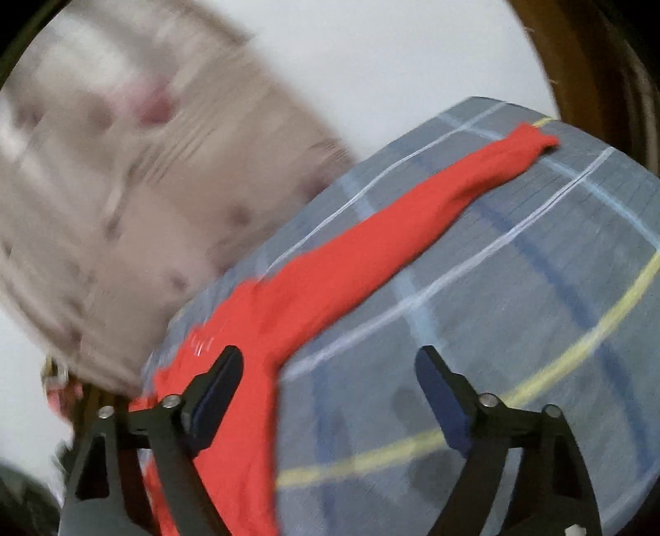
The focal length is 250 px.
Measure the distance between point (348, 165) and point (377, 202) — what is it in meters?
0.145

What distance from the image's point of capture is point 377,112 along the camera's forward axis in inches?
14.00

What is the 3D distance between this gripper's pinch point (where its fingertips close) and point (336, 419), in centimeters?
9.1

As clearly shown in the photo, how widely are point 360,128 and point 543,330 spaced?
0.396 m

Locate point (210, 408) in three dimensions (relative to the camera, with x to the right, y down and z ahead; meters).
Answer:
(-0.042, 0.046, 0.075)

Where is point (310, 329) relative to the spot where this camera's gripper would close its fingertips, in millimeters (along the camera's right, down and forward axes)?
(-20, 14, 124)

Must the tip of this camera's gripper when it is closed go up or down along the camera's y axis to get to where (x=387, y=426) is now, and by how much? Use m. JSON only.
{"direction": "down", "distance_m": 0.065}

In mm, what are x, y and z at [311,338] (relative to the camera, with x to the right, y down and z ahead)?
(-18, 61, 257)

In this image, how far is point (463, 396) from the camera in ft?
0.231

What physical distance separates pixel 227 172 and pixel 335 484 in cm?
45.5

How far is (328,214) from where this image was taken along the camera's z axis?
383 millimetres

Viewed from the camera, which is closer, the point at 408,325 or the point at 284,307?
the point at 408,325

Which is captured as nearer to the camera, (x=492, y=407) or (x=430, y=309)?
(x=492, y=407)

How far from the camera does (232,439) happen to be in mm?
237

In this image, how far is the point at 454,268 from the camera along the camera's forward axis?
7.50 inches

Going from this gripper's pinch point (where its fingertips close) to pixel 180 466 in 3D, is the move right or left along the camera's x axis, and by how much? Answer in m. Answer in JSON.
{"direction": "left", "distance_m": 0.040}

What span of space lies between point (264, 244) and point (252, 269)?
5.6 centimetres

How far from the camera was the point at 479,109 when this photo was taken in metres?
0.288

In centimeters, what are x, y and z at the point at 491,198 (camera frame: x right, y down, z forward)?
(15.5, -7.7, 19.8)

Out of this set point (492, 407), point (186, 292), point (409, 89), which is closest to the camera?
point (492, 407)

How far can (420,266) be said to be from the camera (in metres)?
0.216

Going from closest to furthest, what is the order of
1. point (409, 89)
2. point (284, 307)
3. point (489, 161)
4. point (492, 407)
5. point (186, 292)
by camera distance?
point (492, 407), point (489, 161), point (284, 307), point (409, 89), point (186, 292)

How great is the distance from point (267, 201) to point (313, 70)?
0.251 m

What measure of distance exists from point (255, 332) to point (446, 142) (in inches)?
14.37

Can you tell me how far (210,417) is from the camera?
7.3 cm

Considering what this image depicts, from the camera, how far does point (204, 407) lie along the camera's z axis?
71mm
